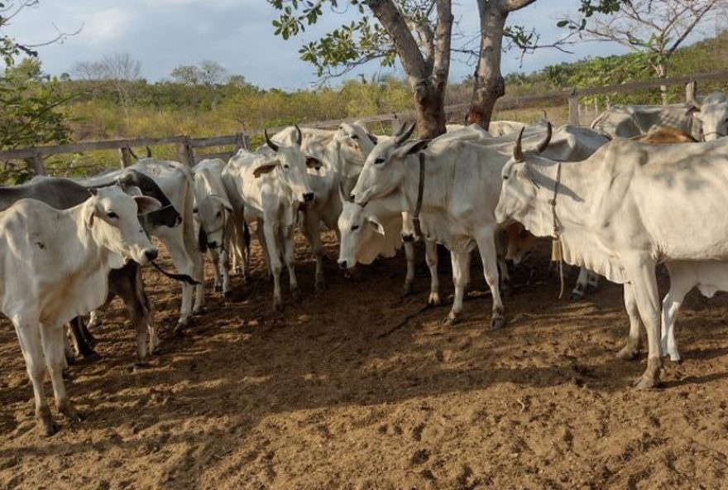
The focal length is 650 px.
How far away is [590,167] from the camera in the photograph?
169 inches

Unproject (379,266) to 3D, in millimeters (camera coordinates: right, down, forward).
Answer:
(186, 266, 7840)

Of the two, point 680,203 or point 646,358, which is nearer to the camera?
point 680,203

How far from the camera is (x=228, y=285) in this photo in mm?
7441

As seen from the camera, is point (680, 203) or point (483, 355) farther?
point (483, 355)

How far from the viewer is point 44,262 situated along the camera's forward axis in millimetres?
4320

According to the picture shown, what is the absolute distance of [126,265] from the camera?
515 centimetres

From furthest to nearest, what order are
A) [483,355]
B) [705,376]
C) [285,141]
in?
1. [285,141]
2. [483,355]
3. [705,376]

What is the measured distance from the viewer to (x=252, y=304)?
7020 mm

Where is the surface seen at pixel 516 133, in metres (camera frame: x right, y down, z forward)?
(1.48, -1.08, 6.25)

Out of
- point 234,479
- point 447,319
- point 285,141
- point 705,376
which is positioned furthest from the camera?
point 285,141

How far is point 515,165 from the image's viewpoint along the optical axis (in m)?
4.64

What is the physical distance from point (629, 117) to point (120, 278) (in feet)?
25.5

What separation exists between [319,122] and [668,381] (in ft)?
32.3

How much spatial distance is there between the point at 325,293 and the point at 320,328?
110 cm

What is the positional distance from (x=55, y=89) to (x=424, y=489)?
335 inches

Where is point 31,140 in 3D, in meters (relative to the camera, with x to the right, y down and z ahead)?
(-4.89, -1.54, 9.47)

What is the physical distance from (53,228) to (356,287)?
342cm

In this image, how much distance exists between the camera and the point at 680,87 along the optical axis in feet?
52.5

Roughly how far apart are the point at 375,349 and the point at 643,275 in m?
2.21

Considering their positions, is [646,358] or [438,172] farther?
[438,172]

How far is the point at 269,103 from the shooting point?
1061 inches

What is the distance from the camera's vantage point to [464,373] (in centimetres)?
459
